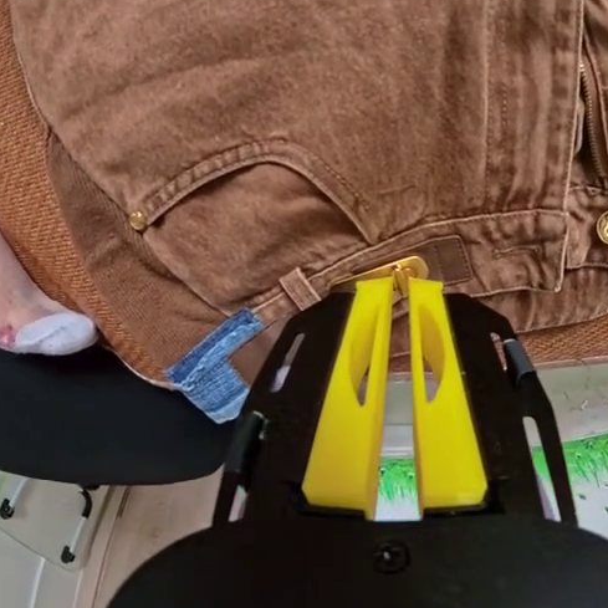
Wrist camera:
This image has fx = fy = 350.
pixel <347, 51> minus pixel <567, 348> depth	-0.14 m
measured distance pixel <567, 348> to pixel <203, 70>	0.43 m
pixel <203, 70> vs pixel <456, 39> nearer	pixel <456, 39>
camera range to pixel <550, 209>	0.19 m
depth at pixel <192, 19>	0.18 m
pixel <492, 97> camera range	0.17 m
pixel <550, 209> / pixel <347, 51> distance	0.17 m
